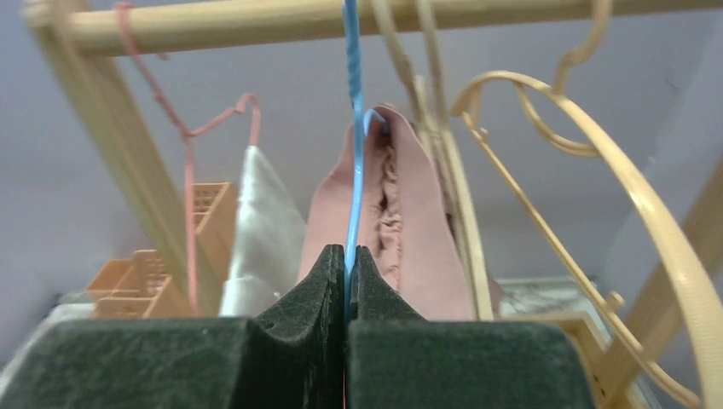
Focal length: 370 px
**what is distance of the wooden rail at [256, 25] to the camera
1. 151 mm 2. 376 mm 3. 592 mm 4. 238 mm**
4. 238 mm

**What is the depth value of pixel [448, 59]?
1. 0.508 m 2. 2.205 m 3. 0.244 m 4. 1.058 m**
1. 0.508 m

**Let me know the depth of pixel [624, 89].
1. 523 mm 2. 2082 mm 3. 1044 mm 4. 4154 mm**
1. 523 mm

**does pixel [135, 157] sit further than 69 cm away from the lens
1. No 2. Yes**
1. No

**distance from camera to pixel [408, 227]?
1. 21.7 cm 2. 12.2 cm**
1. 21.7 cm

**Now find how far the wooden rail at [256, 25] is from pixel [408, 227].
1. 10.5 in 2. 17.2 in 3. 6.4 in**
3. 6.4 in

